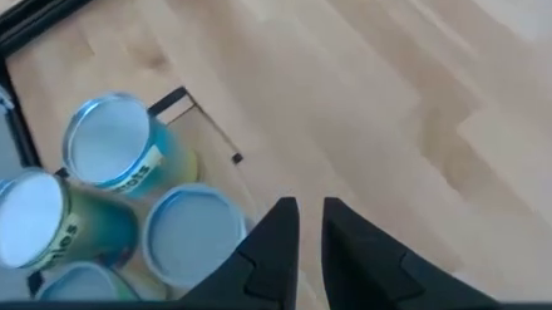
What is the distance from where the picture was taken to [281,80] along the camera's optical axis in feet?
1.81

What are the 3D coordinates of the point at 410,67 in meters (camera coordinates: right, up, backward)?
(0.172, 0.112, -0.517)

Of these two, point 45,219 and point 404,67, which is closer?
point 45,219

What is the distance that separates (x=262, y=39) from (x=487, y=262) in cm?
40.0

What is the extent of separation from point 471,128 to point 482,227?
4.54 inches

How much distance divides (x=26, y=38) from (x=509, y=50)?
29.40 inches

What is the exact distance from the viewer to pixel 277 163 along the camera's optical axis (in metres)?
0.51

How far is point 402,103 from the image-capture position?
0.50m

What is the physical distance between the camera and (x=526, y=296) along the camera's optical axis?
1.331 ft

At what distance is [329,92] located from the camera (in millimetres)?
531

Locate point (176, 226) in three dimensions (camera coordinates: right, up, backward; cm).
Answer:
(-6.6, -4.7, -27.0)

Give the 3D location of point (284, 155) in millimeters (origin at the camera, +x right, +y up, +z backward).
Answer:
(10, 0, -515)

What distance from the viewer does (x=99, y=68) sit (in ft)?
2.09

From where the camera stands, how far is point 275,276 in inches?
2.56

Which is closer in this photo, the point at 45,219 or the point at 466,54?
the point at 45,219

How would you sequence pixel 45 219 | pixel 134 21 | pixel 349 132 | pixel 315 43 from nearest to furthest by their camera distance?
pixel 45 219 < pixel 349 132 < pixel 315 43 < pixel 134 21

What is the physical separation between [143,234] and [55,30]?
578 millimetres

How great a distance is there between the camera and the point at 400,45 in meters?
0.53

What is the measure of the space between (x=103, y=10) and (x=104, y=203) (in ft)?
1.59

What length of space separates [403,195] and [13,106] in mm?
609

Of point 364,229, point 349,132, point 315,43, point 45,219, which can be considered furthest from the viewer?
point 315,43

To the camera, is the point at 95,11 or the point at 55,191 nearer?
the point at 55,191

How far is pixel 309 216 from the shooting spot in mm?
481
